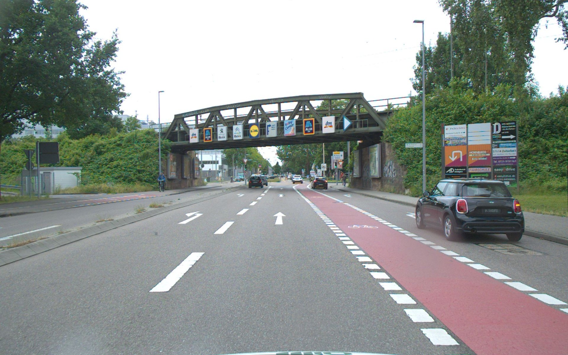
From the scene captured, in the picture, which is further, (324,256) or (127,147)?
(127,147)

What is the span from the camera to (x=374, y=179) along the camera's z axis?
145 feet

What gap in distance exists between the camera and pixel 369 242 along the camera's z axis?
1073 centimetres

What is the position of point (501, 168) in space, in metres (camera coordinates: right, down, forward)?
(11.54, -0.34, 25.86)

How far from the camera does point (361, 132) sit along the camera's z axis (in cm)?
4359

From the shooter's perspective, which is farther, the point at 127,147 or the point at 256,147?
the point at 256,147

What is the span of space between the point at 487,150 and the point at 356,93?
1853 cm

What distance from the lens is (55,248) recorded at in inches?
381

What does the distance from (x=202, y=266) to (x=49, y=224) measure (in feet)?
32.9

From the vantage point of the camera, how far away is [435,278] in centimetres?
707

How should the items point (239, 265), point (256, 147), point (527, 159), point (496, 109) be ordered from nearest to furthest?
1. point (239, 265)
2. point (527, 159)
3. point (496, 109)
4. point (256, 147)

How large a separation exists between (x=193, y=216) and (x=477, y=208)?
10.2 metres

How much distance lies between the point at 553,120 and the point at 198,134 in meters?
36.0

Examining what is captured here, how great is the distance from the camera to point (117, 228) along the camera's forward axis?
13465 mm

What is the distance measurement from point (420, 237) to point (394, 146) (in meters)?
26.1

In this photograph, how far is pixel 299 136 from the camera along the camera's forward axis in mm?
46725

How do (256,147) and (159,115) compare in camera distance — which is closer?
(159,115)

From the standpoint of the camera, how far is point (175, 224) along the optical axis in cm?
1458

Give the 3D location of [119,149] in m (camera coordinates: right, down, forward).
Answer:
(-20.01, -2.83, 56.48)

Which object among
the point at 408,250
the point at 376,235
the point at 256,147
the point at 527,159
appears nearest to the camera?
the point at 408,250

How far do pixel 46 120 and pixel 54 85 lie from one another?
268cm

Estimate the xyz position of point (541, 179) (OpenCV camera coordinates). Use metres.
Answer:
(14.16, 0.24, 26.76)

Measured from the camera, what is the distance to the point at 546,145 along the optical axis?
29.7 meters
